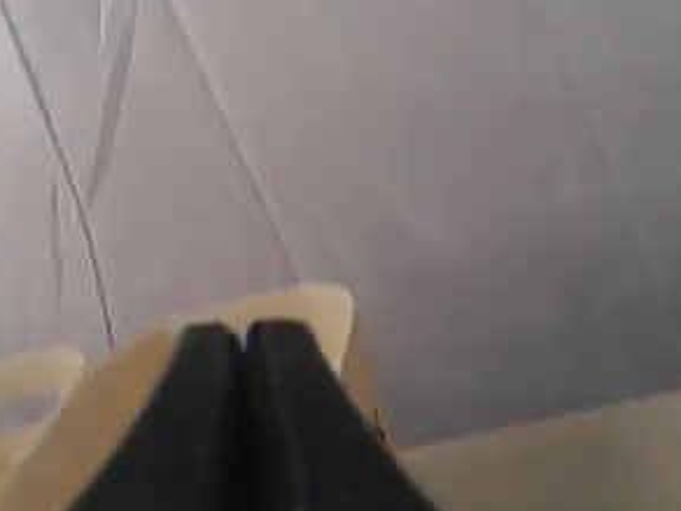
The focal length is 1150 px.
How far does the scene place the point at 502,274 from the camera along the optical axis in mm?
860

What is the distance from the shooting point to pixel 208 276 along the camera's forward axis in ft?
2.94

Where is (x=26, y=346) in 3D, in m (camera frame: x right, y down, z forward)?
(-0.261, 0.076, 0.960)

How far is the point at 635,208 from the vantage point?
82.3 cm

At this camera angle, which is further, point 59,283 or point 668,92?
point 59,283

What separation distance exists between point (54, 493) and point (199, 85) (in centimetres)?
32.0

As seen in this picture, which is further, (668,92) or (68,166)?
(68,166)

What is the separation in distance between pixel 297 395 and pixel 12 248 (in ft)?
2.81

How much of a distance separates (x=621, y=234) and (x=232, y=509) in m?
0.77

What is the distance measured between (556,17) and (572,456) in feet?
0.92

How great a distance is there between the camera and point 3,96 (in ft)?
2.79

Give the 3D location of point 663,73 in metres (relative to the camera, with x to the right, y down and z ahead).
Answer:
(0.214, -0.122, 0.776)

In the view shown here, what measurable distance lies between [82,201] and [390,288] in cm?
24.6

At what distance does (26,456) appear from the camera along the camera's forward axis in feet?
2.05

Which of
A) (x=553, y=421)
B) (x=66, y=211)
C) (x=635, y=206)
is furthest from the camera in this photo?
(x=66, y=211)

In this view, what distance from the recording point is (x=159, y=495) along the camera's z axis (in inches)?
3.34

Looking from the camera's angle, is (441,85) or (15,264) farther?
(15,264)

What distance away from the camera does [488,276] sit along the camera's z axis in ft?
2.83

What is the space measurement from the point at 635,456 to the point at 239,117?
13.63 inches

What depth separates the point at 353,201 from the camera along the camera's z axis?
850 millimetres

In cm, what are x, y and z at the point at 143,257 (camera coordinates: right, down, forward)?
(-15.4, 0.2, 89.8)

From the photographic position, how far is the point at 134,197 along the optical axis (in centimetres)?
87.4

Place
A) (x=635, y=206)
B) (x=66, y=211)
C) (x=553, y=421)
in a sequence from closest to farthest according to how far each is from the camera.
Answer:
(x=553, y=421) < (x=635, y=206) < (x=66, y=211)
